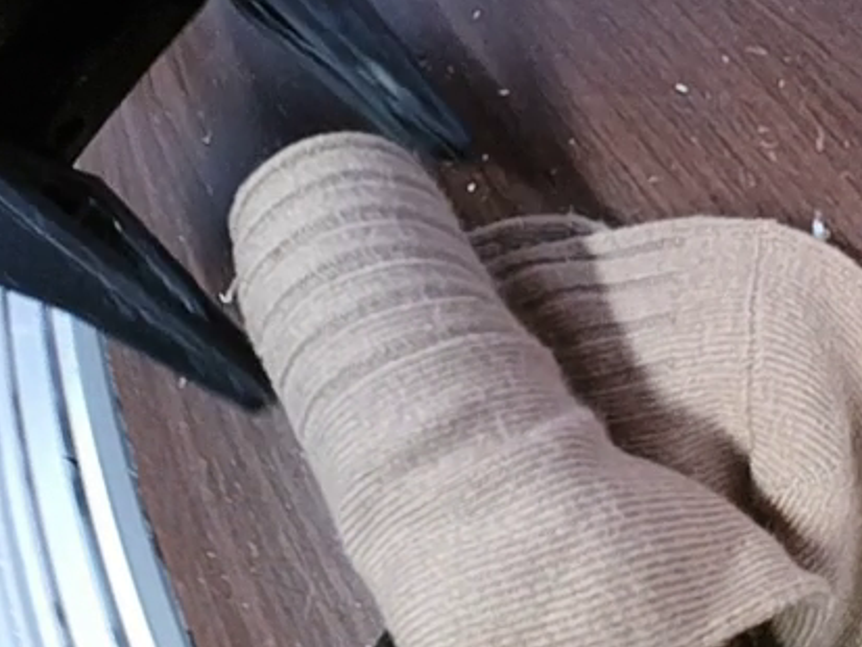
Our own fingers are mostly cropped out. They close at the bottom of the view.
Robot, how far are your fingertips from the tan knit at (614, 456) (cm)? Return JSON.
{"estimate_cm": 3.8}
